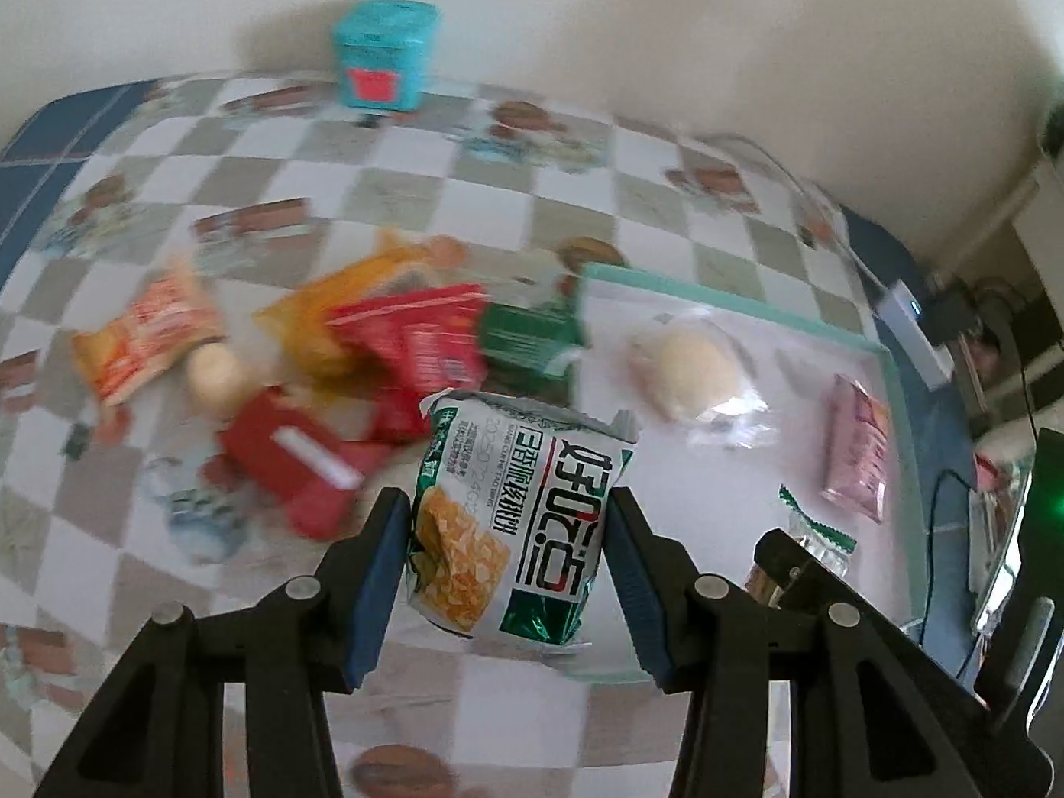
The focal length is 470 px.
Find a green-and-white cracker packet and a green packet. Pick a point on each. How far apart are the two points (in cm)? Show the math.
Green-and-white cracker packet: at (525, 541), depth ~ 10.7 cm
Green packet: at (529, 335), depth ~ 23.0 cm
Gap across the image ~ 6.1 cm
Depth gap = 23.0 - 10.7 = 12.3 cm
Distance = sqrt(gap across the image**2 + depth gap**2) = sqrt(6.1**2 + 12.3**2) = 13.7 cm
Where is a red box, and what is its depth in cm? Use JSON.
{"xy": [298, 465], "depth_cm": 19.4}
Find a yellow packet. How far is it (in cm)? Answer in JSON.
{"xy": [319, 315], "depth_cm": 21.8}
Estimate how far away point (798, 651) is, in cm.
6.0
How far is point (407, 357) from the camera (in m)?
0.21
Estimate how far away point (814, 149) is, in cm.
39.1
